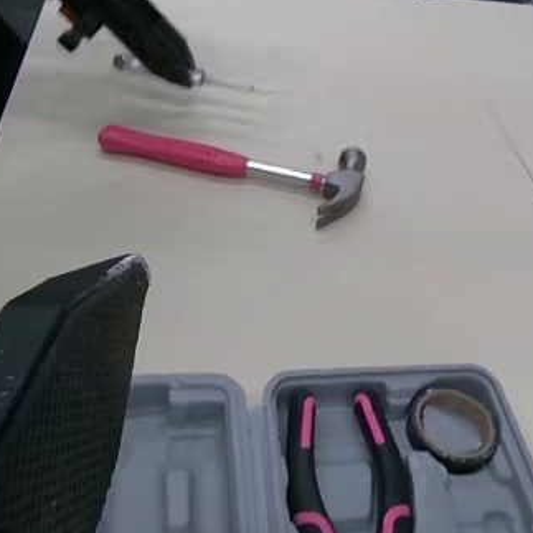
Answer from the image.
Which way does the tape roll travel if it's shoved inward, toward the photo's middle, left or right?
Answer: Left
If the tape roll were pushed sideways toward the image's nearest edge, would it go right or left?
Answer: Right
